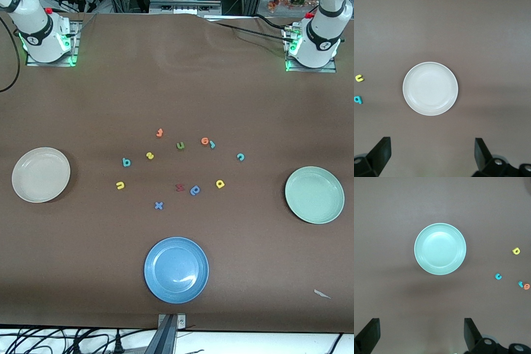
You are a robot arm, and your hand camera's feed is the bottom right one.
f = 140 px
**Question:** How far is the green plate at pixel 440,249 from me, looking through this camera? No need to be exact.
**Answer:** 56 cm

**Question:** Could you tell me whether the green plate at pixel 440,249 would fit into a gap 47 cm wide?
**Answer:** yes

